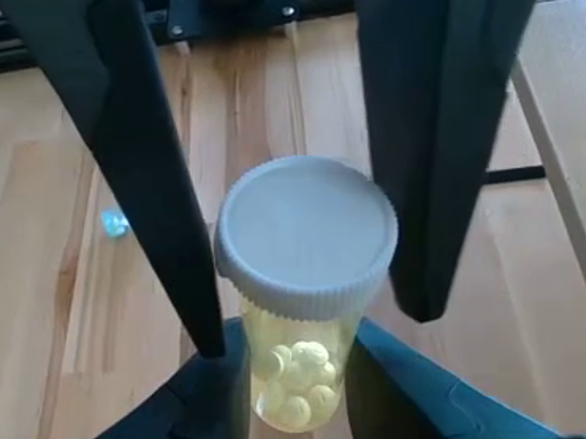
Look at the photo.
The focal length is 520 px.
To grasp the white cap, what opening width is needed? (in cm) ~2.6 centimetres
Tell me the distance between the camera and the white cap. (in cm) ~7.5 centimetres
